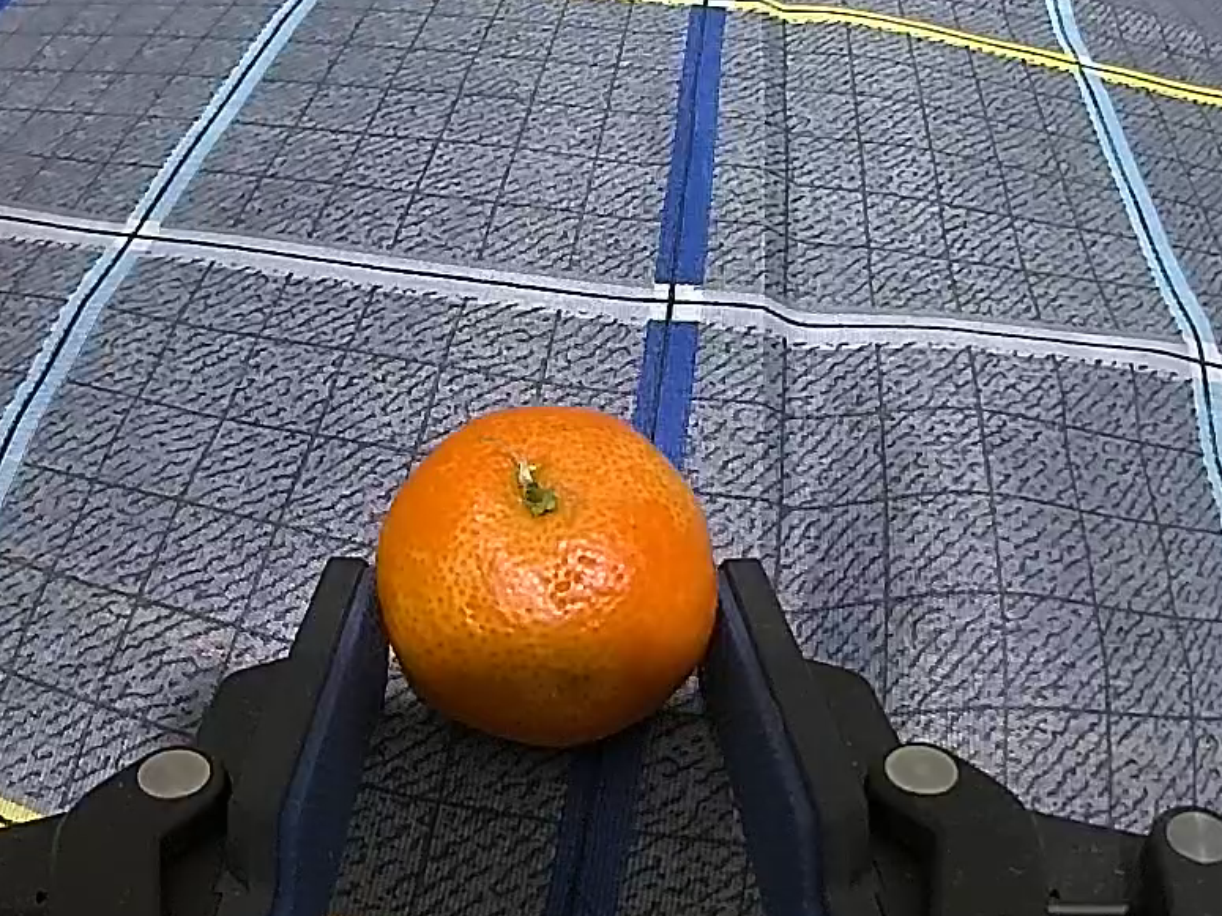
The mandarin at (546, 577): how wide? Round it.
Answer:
Best guess: 4 centimeters.
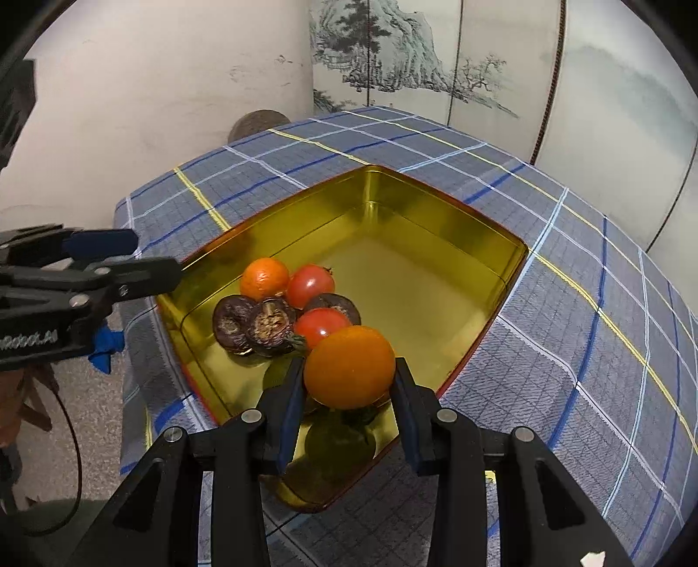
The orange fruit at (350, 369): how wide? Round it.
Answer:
Best guess: 4 centimeters.
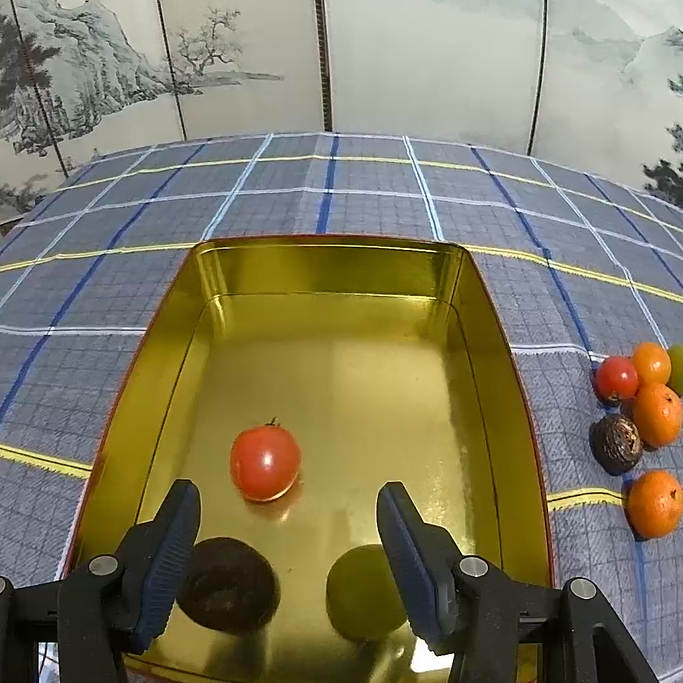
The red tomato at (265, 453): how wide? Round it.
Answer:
Best guess: 3 centimeters.
